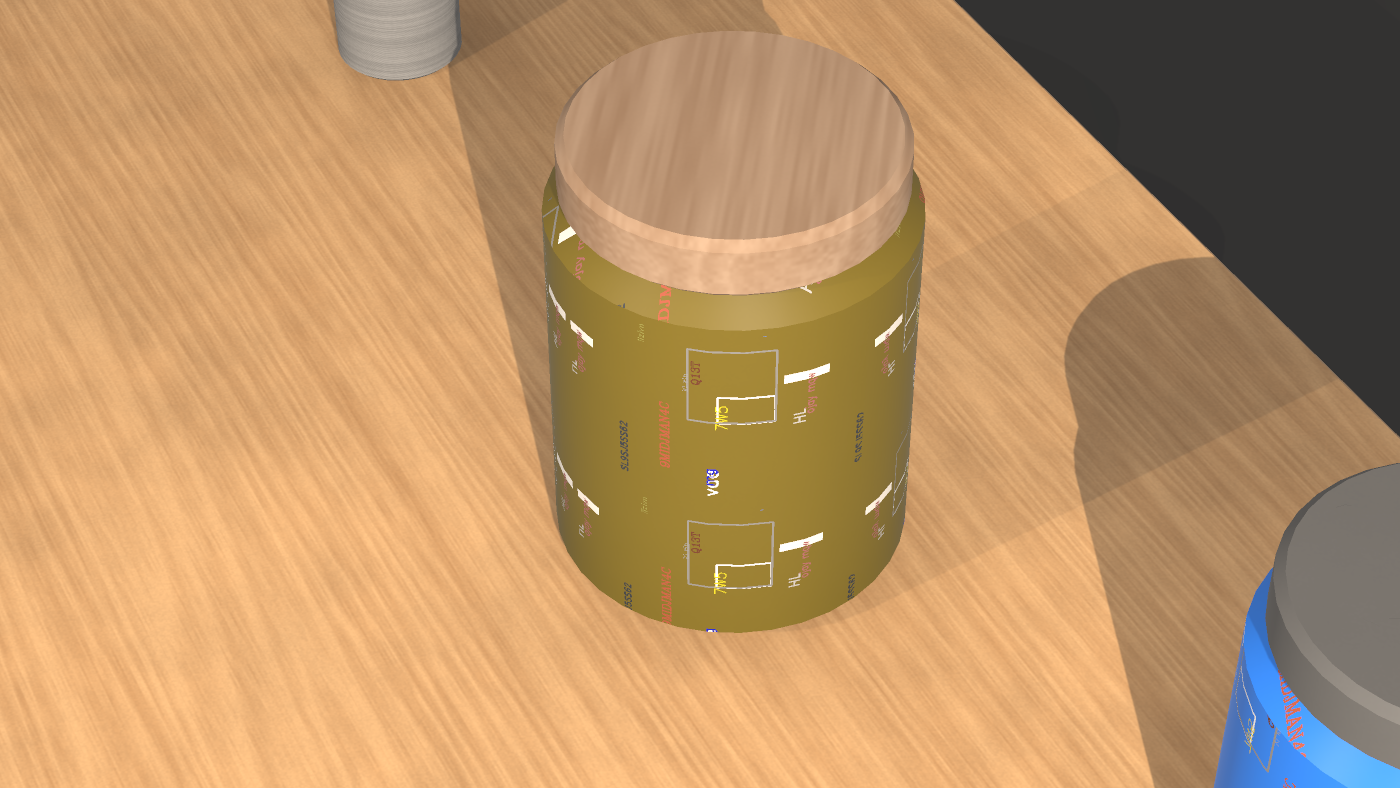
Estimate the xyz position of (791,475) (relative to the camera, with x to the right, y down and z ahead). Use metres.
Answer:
(0.020, 0.018, 0.618)

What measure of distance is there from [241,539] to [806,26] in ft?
0.833

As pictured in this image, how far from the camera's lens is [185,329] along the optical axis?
735 mm

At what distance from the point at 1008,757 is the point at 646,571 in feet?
0.299

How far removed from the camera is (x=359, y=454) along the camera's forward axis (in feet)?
2.300

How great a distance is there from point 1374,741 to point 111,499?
32.3 centimetres

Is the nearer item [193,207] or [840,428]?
[840,428]

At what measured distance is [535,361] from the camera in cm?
72.6

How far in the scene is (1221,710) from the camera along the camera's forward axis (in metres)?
0.640

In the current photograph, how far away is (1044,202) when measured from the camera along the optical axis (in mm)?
774

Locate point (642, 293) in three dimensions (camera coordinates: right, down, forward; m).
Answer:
(-0.012, -0.021, 0.590)

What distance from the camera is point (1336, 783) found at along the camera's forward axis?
0.515m

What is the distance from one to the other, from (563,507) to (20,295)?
0.178 m

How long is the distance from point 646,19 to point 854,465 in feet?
0.822

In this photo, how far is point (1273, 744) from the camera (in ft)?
1.730

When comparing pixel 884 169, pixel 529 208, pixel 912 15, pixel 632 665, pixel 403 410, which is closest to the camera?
pixel 884 169

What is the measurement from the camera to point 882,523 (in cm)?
65.1

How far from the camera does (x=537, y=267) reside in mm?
754

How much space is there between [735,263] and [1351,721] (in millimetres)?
156

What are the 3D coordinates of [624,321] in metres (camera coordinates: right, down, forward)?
(-0.016, -0.015, 0.594)

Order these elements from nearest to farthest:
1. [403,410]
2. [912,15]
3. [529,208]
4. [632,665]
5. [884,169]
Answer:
[884,169]
[632,665]
[403,410]
[529,208]
[912,15]

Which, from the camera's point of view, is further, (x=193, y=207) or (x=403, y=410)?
(x=193, y=207)

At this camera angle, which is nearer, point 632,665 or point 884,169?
point 884,169
